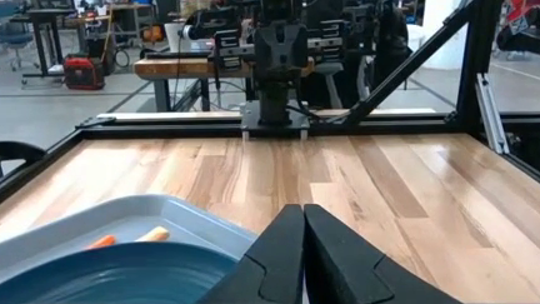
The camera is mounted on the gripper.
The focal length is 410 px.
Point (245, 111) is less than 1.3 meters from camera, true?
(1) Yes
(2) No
1
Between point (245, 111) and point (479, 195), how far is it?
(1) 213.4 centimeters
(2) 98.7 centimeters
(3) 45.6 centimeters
3
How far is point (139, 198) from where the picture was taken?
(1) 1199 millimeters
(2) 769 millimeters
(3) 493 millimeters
3
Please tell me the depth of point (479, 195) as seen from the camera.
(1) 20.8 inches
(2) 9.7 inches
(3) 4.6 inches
1
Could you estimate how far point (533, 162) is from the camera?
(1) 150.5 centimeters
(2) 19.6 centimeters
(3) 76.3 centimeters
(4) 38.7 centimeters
3
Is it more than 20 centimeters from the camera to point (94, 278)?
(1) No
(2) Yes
2
